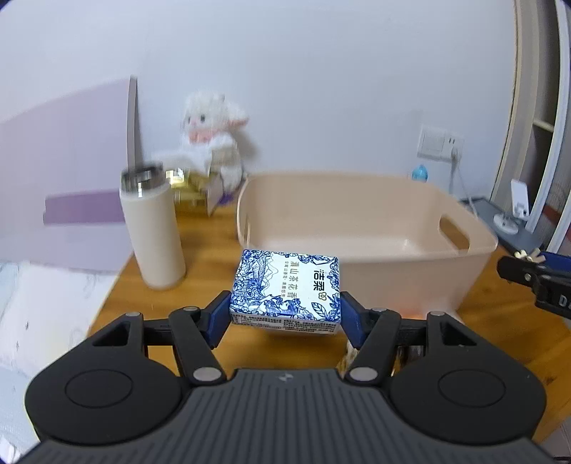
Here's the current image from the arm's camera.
Report the depth difference of the spot at pixel 393,280 with respect to the spot at pixel 120,349. [millimeters] Roughly is fine. Digits only. 150
Let me check the distance from the spot at pixel 393,280 to the spot at pixel 231,80. [millimeters] Roughly is fine. Digits only. 556
Camera distance of the spot at pixel 439,222, in millimeters? Roughly is fine. Digits only. 349
